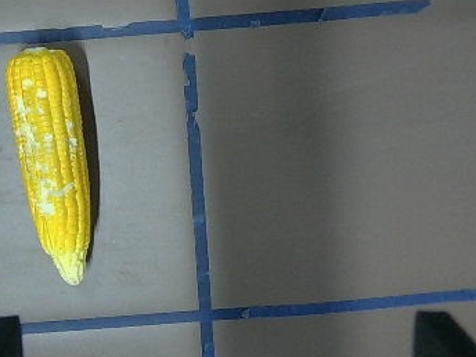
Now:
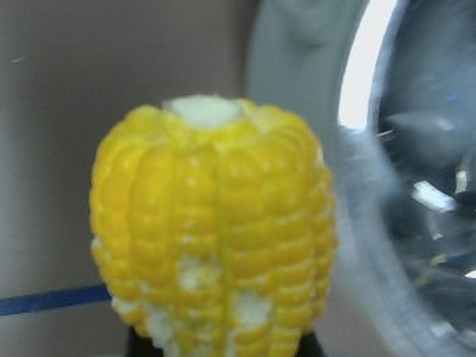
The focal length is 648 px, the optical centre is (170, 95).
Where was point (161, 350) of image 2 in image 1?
moved
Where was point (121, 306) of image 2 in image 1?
moved
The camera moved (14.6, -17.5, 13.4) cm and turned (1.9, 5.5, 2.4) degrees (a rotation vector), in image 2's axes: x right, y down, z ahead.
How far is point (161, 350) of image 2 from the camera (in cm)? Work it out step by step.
Match in image 1: it moved, so can't triangulate
Estimated depth ≈ 12.8 cm
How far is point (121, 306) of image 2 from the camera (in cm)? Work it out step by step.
Match in image 1: it moved, so can't triangulate
Estimated depth ≈ 13.1 cm
